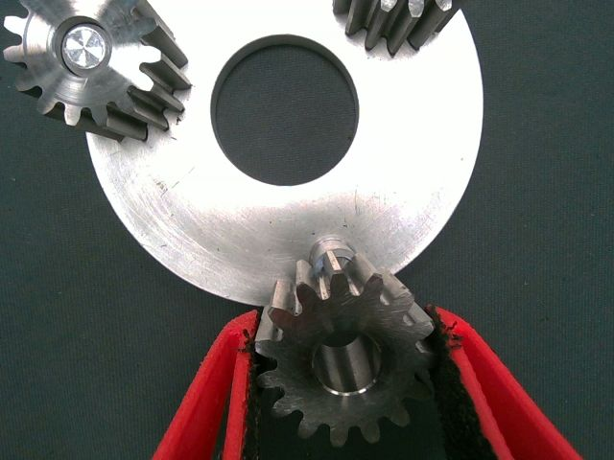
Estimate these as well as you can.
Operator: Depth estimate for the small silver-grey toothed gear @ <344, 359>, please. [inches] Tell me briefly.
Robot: Roughly 3.5 in.
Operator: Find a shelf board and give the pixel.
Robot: The camera can't see the shelf board from here.
